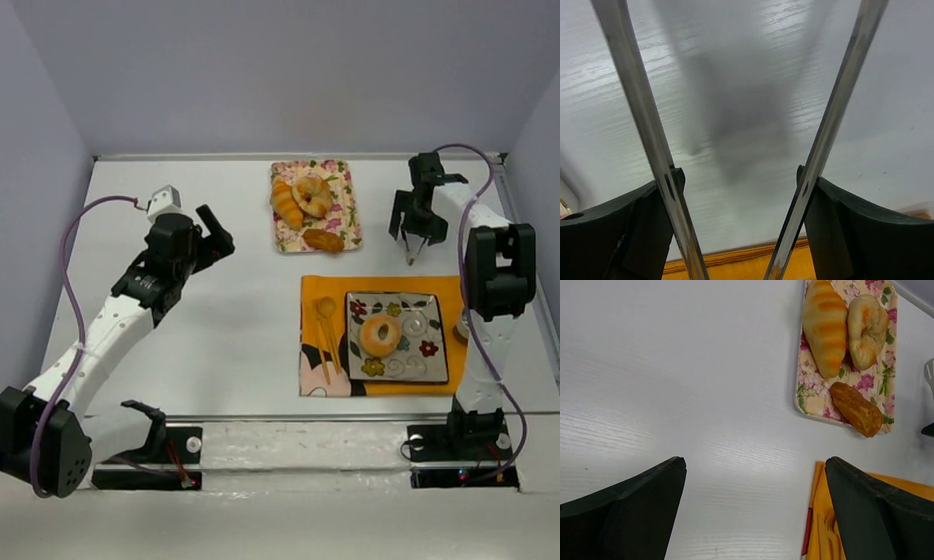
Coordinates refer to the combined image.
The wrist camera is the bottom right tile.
**Can the hand, opened 20 mm, get around the brown pastry at x=857, y=407? True or false?**
False

**From end to end, how long is the brown pastry at x=857, y=407?**
102 mm

**Estimate the camera's range to the brown pastry at x=857, y=407.**
391 mm

**In three-dimensional space, how far apart are the brown pastry at x=857, y=407 and the croissant at x=824, y=323?**
133 mm

